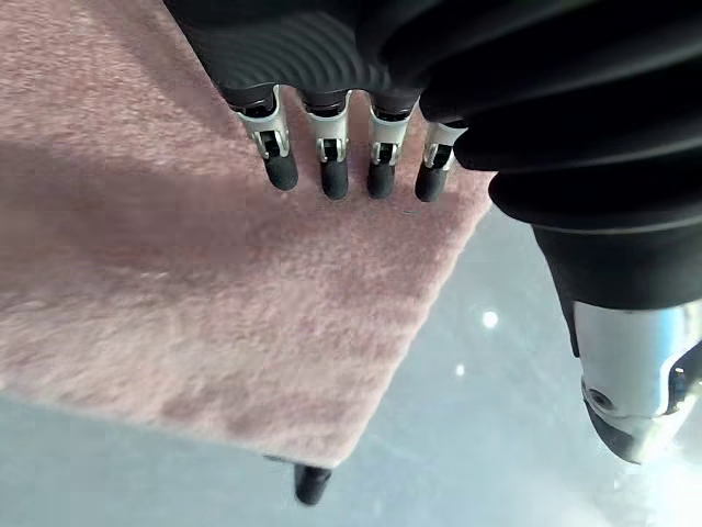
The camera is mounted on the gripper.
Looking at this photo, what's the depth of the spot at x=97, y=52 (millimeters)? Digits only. 148
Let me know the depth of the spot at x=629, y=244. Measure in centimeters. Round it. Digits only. 6
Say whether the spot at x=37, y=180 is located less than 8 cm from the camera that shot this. No.
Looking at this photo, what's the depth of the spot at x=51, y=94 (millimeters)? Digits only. 147
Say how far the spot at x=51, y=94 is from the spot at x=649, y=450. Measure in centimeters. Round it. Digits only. 26
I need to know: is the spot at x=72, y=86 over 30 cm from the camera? No.
